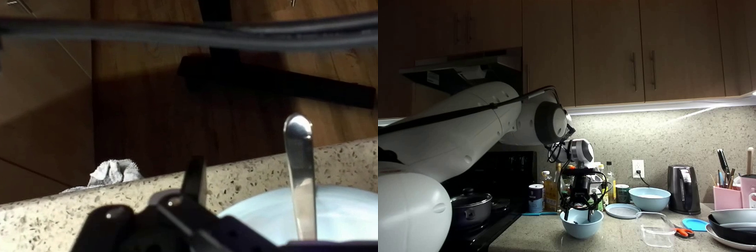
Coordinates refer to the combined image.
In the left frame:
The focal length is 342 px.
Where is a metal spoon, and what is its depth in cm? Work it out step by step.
Pixel: (302, 174)
Edges: (289, 178), (315, 176)
Size in pixels = √((315 − 289)² + (178 − 176)²) = 26 px
Physical size ≈ 1.2 cm
Depth = focal length × physical size ÷ size in pixels = 342 × 1.2 ÷ 26 = 15.8 cm
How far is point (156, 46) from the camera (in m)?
1.295
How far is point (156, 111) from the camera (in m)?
1.198
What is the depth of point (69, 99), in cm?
96.4
